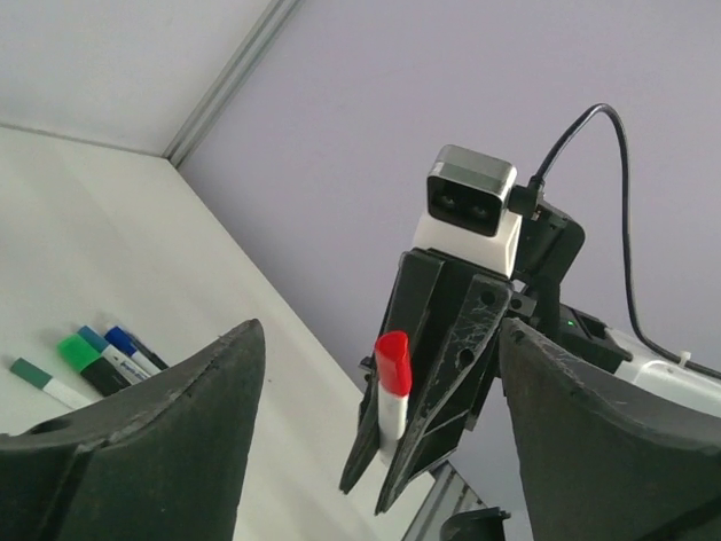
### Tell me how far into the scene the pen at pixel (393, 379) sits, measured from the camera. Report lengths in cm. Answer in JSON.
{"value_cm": 19.1}

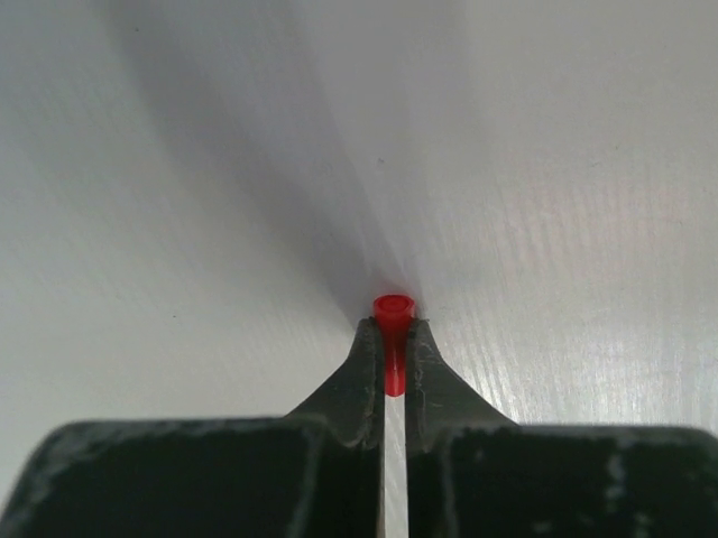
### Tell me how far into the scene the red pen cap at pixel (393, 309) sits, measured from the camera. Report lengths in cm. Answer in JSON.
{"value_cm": 13.7}

